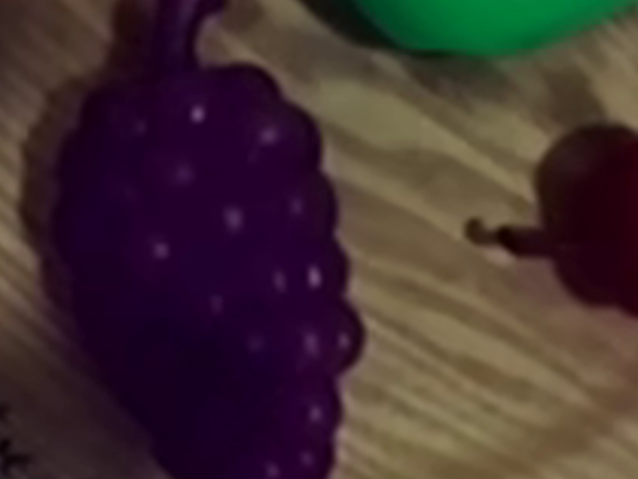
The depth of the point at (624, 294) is 301 millimeters.
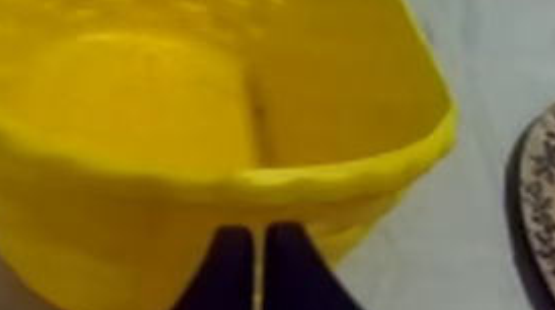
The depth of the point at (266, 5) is 445 millimeters.
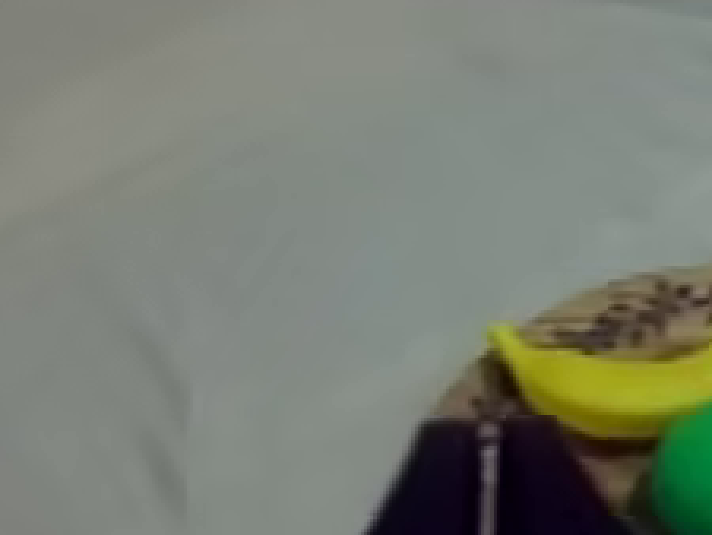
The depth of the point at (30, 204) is 685 millimeters.
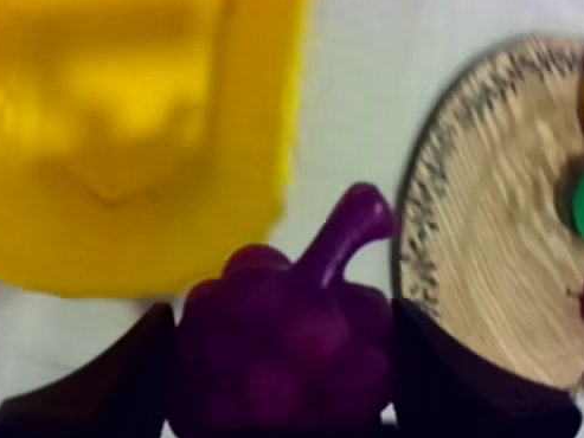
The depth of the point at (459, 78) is 306 millimeters.
